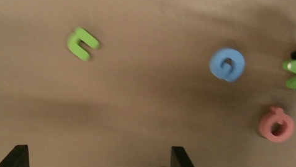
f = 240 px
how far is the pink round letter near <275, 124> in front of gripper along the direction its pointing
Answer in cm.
9.1
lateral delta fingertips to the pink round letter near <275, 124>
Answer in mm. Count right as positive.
182
